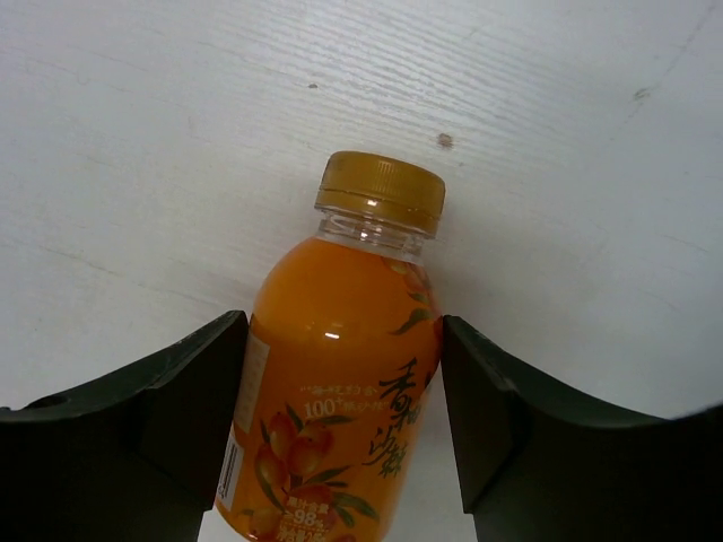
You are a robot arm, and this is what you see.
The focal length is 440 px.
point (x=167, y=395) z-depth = 87 millimetres.
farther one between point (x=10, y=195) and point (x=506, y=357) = Point (x=10, y=195).
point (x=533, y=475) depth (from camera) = 69 millimetres.
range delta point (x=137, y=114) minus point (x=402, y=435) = 57 millimetres.
